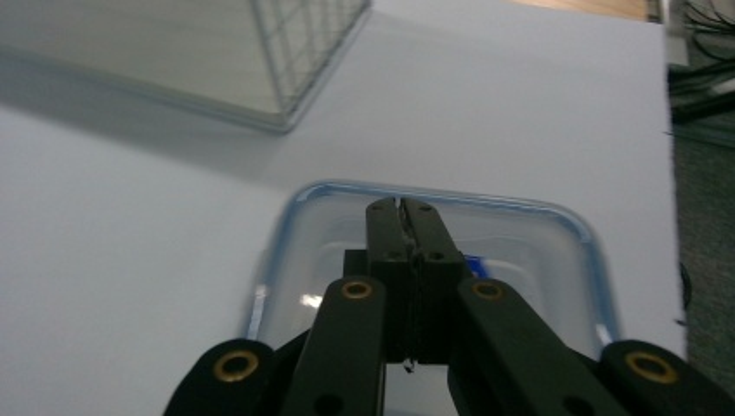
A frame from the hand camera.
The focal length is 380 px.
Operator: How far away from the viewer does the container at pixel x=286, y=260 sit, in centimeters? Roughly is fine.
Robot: 20 cm
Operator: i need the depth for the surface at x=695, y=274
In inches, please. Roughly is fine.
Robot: 33 in
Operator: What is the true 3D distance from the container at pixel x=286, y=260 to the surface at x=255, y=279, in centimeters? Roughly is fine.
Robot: 2 cm
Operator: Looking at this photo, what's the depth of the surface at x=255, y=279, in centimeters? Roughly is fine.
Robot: 19 cm
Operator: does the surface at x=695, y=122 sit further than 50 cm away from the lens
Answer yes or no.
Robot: yes
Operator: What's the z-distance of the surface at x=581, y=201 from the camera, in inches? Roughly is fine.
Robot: 8 in
